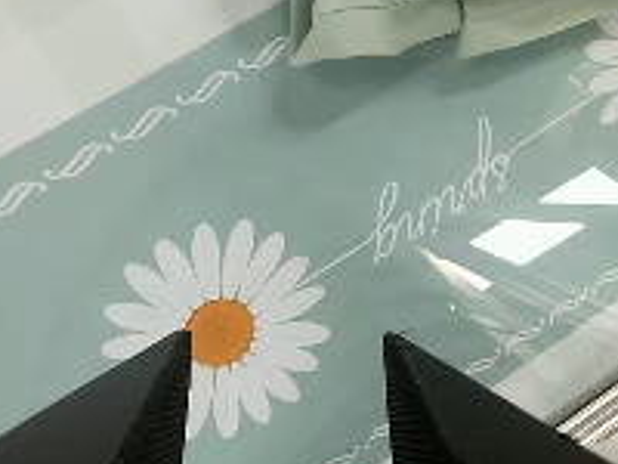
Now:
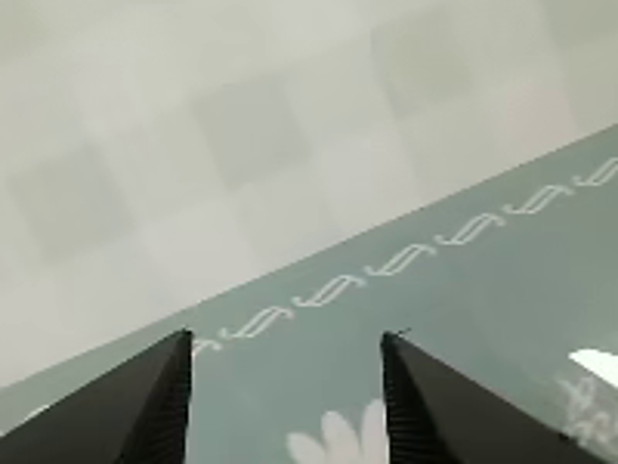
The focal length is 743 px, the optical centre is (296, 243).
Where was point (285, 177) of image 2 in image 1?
[85, 14]
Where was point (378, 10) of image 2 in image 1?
out of view
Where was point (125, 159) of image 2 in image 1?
out of view
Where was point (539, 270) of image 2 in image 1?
[339, 85]
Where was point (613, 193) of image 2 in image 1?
[394, 7]
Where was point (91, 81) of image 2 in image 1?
out of view
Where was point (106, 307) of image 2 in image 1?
out of view
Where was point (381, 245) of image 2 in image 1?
[189, 74]
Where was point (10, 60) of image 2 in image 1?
out of view
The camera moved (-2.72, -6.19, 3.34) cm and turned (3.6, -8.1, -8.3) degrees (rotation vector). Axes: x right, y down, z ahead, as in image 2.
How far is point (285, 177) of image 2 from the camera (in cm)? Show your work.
Match in image 1: (85, 14)
Lens distortion: small
Corrected for the turn = (85, 14) rotated by (-3.6, 8.1, 8.3) degrees = (227, 50)
Disparity in y = 50 - 177 = -127 px
Pixels from centre = 50 - 243 = -193 px
Depth = (focal length * move down - pixels from centre * move ahead) / disparity = (743 * (-6.19) - (-193) * 3.34) / (-127) = (-4599.17 - (-644.62)) / (-127) = -3954.55 / (-127) = 31.1 cm
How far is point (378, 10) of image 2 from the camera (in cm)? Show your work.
Match in image 1: out of view, so can't triangulate
Depth ≈ 30.4 cm
